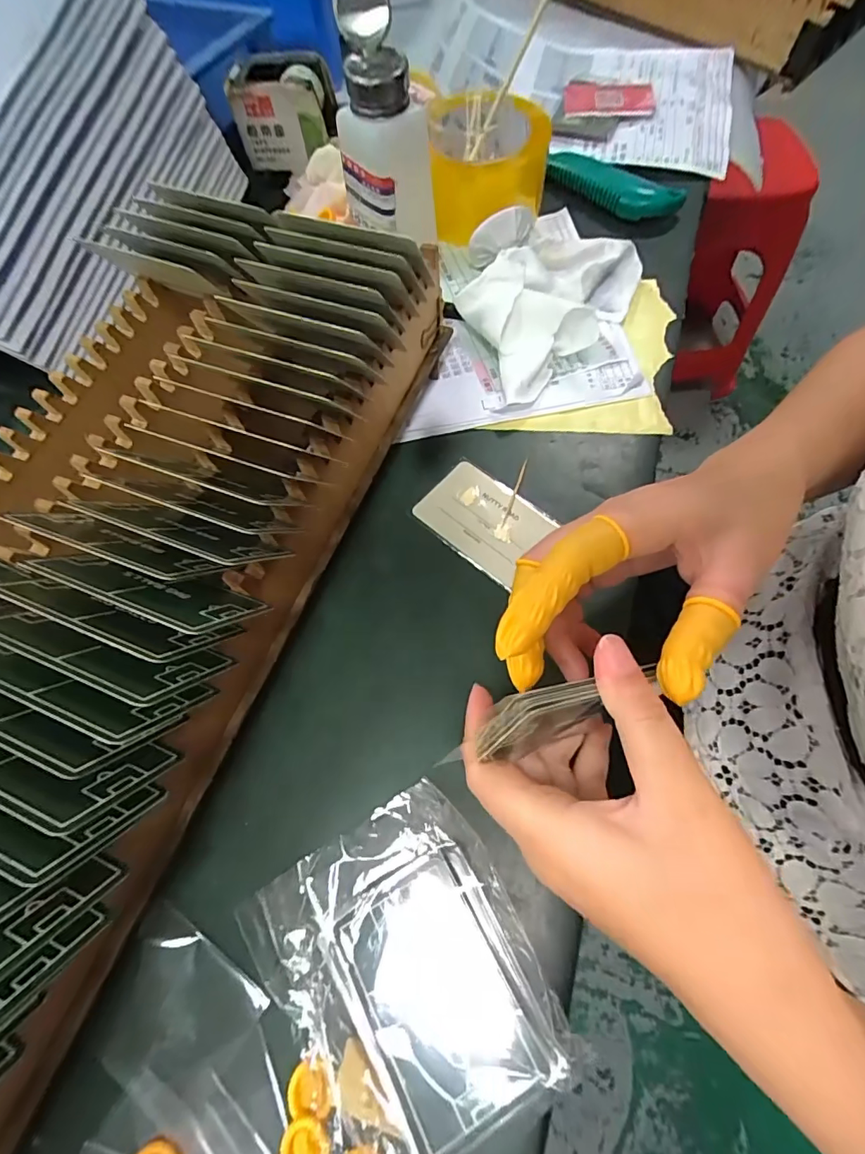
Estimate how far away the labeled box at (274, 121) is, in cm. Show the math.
Endpoints: (290, 51), (290, 175)
Real span: about 10.7 cm
Span in the image = 175 - 51 = 124 px
Focal length: about 490 px
Distance from the camera = focal length * real span / span in the image = 490 * 10.7 / 124 = 42.3 cm
